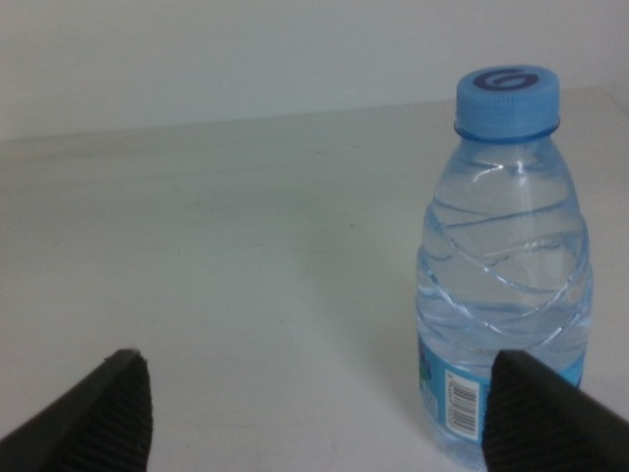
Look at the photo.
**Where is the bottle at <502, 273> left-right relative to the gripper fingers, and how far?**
6.4 cm to the right

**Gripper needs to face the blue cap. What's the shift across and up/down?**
5.9 cm to the right, 4.2 cm up

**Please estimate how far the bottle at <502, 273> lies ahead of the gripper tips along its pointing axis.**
about 8.7 cm

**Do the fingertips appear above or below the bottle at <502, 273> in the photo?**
below

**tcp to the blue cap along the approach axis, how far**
about 8.7 cm

